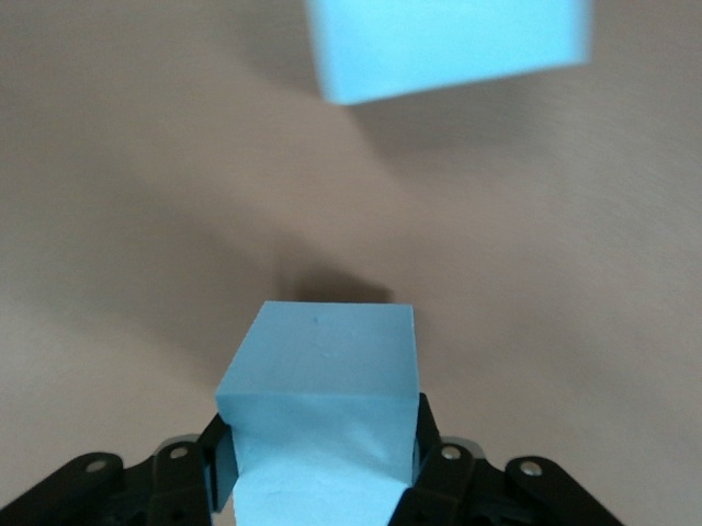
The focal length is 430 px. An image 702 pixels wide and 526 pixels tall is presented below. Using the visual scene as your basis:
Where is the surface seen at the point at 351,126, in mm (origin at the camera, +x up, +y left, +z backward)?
(53, 1, -160)

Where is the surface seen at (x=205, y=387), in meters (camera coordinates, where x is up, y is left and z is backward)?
(-0.058, 0.072, -0.204)

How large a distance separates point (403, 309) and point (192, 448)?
0.089 meters

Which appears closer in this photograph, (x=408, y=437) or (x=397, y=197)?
(x=408, y=437)

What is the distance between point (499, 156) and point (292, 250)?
0.297 feet

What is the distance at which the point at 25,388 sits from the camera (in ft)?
0.680

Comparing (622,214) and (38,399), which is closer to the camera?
(622,214)

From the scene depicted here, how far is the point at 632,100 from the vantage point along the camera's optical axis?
0.154 metres

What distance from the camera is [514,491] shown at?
0.338ft

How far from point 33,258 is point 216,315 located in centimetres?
8.2

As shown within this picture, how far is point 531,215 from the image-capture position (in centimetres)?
17.0

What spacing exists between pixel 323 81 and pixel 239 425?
0.397 feet

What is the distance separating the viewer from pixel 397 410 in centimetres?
12.3

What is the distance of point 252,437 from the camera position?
0.426ft

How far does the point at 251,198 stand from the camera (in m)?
0.171

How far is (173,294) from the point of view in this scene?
0.613 ft

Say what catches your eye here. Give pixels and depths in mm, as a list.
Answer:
- light blue block (318, 378): 130 mm

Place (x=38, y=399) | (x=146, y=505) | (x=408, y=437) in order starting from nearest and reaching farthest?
1. (x=146, y=505)
2. (x=408, y=437)
3. (x=38, y=399)
